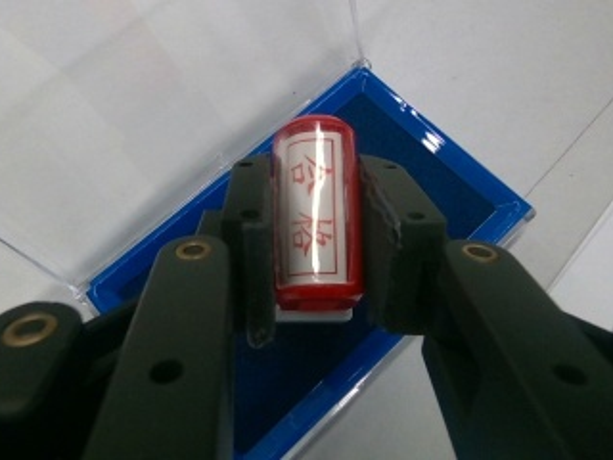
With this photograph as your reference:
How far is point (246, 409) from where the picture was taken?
126mm

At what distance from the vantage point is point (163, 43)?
18.5cm

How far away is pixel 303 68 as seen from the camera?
182mm

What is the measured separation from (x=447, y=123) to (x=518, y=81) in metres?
0.038

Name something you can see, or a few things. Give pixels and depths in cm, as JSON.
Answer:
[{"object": "red stamp", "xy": [317, 219], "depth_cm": 9.9}]

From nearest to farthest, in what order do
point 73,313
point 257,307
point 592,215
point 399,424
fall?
point 73,313 → point 257,307 → point 399,424 → point 592,215

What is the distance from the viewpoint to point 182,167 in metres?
0.167

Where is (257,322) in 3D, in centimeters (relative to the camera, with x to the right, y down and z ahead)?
(-1.1, 2.0, 9.0)

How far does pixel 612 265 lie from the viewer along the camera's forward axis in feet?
0.509

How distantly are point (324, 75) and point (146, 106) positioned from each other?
7.8 cm

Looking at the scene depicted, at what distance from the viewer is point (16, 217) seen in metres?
0.160

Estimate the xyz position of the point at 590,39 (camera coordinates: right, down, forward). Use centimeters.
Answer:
(12.5, -8.4, 18.8)

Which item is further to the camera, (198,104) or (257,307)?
(198,104)

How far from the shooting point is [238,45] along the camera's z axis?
0.608 feet

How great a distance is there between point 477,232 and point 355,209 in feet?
0.201

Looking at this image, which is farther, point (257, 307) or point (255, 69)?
point (255, 69)

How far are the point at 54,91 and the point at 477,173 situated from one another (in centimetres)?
17.9

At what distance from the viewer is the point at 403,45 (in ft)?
0.611
